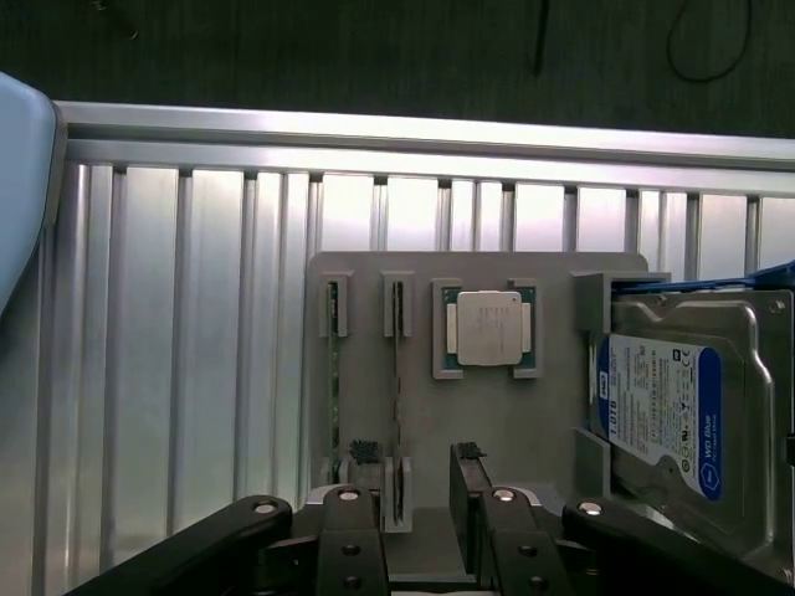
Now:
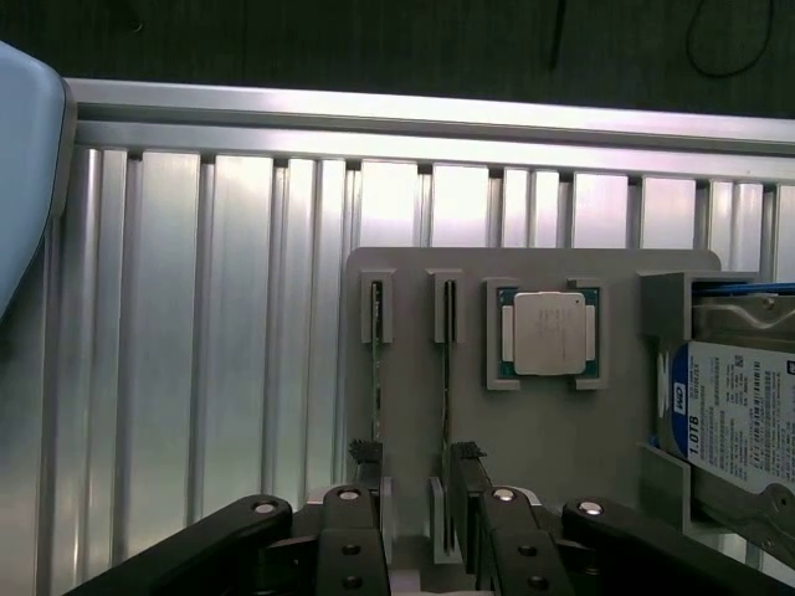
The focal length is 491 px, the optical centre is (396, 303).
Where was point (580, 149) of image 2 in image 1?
[522, 162]
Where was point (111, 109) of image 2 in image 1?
[98, 129]
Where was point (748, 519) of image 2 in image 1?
[649, 487]
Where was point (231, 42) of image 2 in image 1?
[223, 50]
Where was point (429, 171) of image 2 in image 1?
[384, 183]
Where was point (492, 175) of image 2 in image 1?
[442, 186]
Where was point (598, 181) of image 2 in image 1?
[537, 191]
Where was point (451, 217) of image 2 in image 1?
[404, 224]
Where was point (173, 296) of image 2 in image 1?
[154, 295]
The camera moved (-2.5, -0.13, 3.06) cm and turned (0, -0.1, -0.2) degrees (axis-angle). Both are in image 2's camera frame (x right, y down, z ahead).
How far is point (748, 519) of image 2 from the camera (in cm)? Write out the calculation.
Same point in image 1: (649, 487)
Lens distortion: small
Corrected for the turn = (649, 487) rotated by (0, 0.1, 0.2) degrees = (649, 488)
Parallax in x = 649 − 748 = -99 px
Pixels from centre = 649 − 396 = 253 px
Depth = (focal length × move right − pixels from centre × move ahead) ÷ parallax = (491 × (-2.5) − 253 × 3.06) ÷ (-99) = (-1227.5 − 774.18) ÷ (-99) = -2001.68 ÷ (-99) = 20.2 cm
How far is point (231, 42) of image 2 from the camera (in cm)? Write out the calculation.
Same point in image 1: (223, 50)
Lens distortion: small
Corrected for the turn = (223, 50) rotated by (0, 0.1, 0.2) degrees = (225, 50)
Parallax in y = 50 − 42 = 8 px, too small to triangulate
Depth by eye ≈ 108.4 cm
